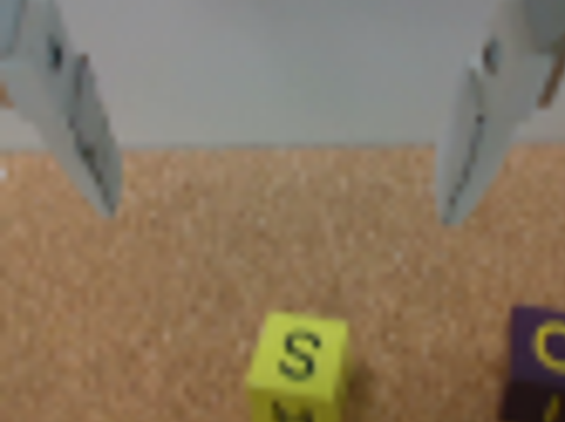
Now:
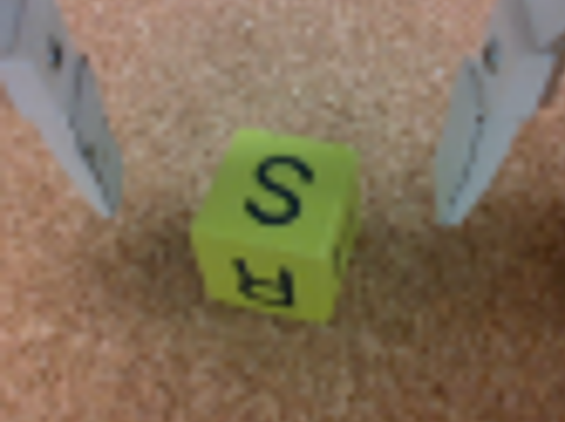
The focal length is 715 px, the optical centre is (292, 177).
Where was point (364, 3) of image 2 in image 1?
[343, 205]
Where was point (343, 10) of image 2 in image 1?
[329, 211]
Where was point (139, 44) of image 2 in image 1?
[186, 243]
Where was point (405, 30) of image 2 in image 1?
[373, 226]
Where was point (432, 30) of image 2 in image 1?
[391, 226]
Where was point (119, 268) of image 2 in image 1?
[189, 411]
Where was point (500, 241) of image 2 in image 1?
[445, 379]
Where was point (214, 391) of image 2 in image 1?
out of view
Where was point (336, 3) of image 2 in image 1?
[324, 206]
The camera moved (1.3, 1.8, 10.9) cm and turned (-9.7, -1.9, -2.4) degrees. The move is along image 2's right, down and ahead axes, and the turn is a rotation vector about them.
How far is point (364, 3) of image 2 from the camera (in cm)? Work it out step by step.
Same point in image 1: (343, 205)
Lens distortion: small
Without the rotation = (343, 205) rotated by (9.7, 1.9, 2.4) degrees = (369, 86)
Disparity in y = 86 - 3 = 83 px
Pixels from centre = 86 - 177 = -91 px
Depth = (focal length * move down - pixels from centre * move ahead) / disparity = (715 * 1.8 - (-91) * 10.9) / 83 = (1287 - (-991.9)) / 83 = 2278.9 / 83 = 27.5 cm
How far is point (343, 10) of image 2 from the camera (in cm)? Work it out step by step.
Same point in image 1: (329, 211)
Lens distortion: small
Without the rotation = (329, 211) rotated by (9.7, 1.9, 2.4) degrees = (354, 92)
Disparity in y = 92 - 10 = 82 px
Pixels from centre = 92 - 177 = -85 px
Depth = (focal length * move down - pixels from centre * move ahead) / disparity = (715 * 1.8 - (-85) * 10.9) / 82 = (1287 - (-926.5)) / 82 = 2213.5 / 82 = 27.0 cm
